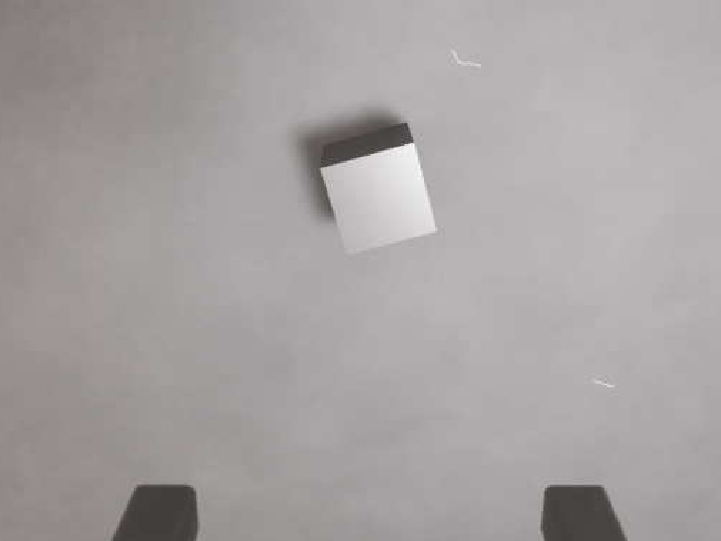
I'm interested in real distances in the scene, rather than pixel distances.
Measured point to point, the spot at (6, 438) and the spot at (526, 297) are 0.30 m apart.
The z-distance from the camera to the cube at (377, 189) is 0.33 m.
The direct distance between the spot at (199, 420) and the cube at (377, 189) works out to 0.18 m.
The z-distance from the camera to the spot at (6, 438) is 0.43 m.
In this image, the depth of the spot at (716, 437) is roughly 0.44 m.
From the lens, the spot at (413, 421) is about 0.43 m away.
Relative to the camera, the spot at (199, 420) sits at a depth of 0.43 m.
